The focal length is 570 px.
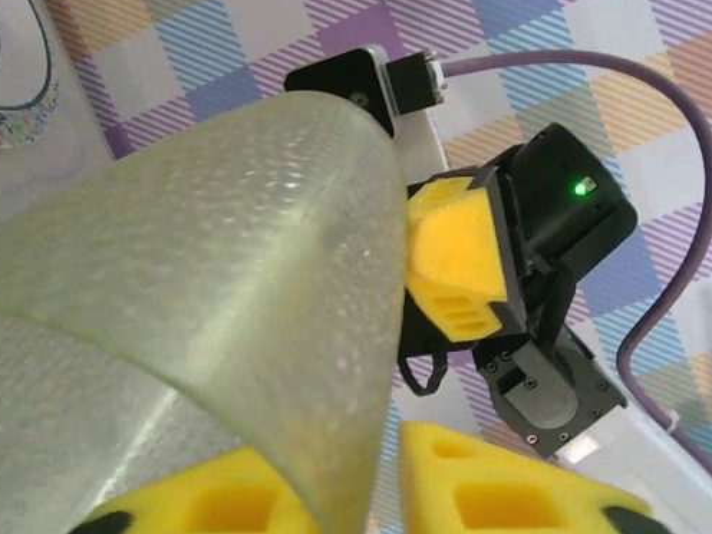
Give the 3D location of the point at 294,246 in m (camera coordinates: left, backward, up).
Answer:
(0.009, -0.086, 0.003)

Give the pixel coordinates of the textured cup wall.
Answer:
(198, 323)

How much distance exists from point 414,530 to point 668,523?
0.34m

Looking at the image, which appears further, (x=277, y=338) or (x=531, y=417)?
(x=531, y=417)

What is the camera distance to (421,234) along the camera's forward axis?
0.499ft

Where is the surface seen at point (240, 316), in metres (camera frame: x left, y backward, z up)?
(0.014, -0.070, -0.006)

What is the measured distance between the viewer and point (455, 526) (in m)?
0.06

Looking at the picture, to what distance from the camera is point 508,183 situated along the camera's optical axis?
22.1 centimetres

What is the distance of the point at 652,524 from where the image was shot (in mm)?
62

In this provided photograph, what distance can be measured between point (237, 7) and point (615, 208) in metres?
0.53

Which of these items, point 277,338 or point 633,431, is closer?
point 277,338

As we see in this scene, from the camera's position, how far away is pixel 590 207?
27.5 cm

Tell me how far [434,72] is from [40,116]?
39.8 cm

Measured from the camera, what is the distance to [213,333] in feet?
0.21

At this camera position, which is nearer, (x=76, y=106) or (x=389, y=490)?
(x=76, y=106)

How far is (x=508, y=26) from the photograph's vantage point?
24.31 inches

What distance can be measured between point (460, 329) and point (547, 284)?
0.13m

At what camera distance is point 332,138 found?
0.12 metres
